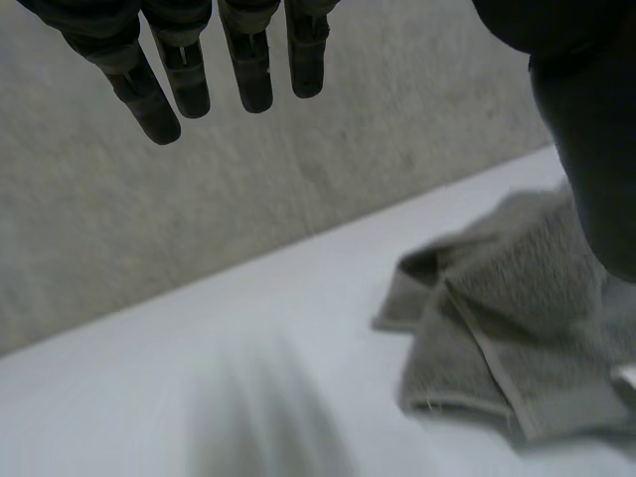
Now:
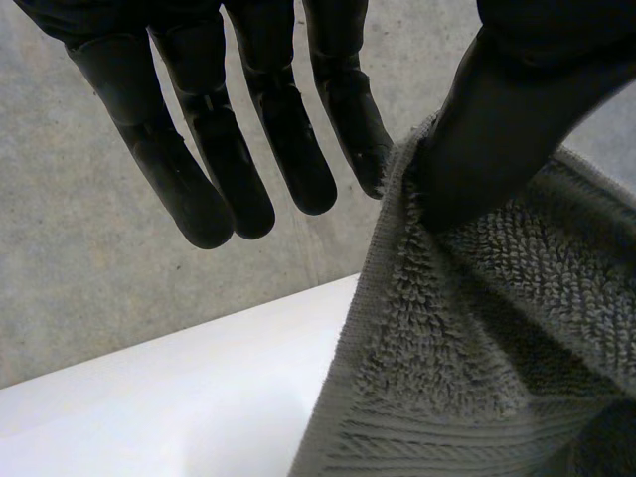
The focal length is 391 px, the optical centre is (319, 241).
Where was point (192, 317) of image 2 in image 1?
[193, 273]
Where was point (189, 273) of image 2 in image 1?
[187, 229]
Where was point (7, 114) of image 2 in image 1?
out of view
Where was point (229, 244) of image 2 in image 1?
[224, 198]
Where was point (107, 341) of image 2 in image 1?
[111, 301]
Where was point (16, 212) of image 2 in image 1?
[0, 174]
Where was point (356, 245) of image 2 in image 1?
[351, 193]
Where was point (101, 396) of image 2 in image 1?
[115, 351]
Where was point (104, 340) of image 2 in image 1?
[107, 300]
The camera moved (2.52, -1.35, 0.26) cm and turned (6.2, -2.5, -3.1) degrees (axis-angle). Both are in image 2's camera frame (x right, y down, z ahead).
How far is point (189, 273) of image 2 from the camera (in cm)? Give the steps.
Same point in image 1: (187, 229)
Lens distortion: small
Without the rotation = (187, 229) rotated by (-6.2, 2.5, 3.1) degrees = (205, 265)
Disparity in x = 205 - 189 = 16 px
Pixels from centre = 205 - 319 = -114 px
Depth = (focal length · move right - pixels from centre · move ahead) / disparity = (391 · 2.52 - (-114) · 0.26) / 16 = (985.32 - (-29.64)) / 16 = 1014.96 / 16 = 63.4 cm
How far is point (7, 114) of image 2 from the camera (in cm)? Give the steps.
Same point in image 1: out of view, so can't triangulate
Depth ≈ 52.2 cm
